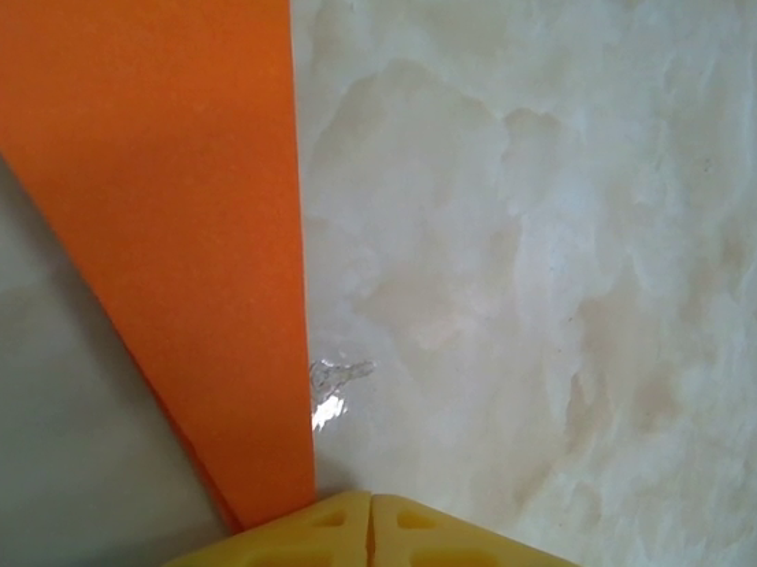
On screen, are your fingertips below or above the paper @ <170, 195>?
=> Below.
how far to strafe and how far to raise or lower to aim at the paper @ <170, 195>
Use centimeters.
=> 2.5 cm left and 5.7 cm up.
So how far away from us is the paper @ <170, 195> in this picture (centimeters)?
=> About 6.7 cm.
